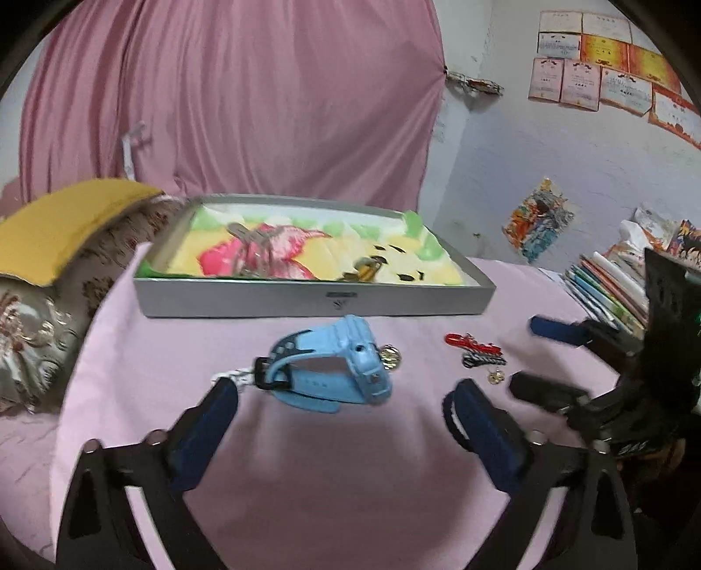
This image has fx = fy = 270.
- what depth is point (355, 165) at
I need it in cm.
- 123.7 centimetres
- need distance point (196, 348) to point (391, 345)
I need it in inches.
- 5.9 inches
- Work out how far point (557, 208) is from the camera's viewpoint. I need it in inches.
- 31.6 inches
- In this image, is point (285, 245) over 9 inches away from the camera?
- Yep
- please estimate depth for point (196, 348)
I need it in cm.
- 16.8 centimetres
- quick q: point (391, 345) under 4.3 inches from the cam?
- Nope
